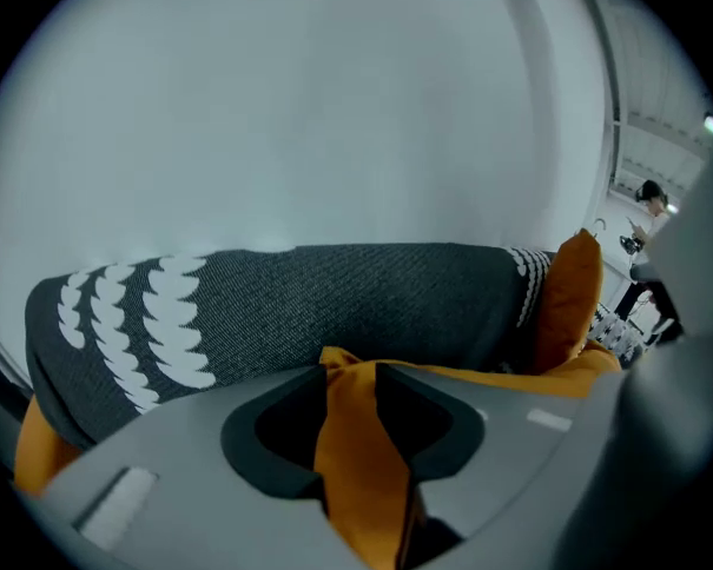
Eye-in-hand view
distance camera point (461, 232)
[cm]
~23.5 centimetres
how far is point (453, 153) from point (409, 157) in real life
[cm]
~6.6 centimetres
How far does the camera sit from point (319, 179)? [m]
~0.140 metres
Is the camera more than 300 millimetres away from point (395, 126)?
no
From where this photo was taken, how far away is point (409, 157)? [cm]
~15.5 centimetres
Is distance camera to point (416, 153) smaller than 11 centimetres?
no
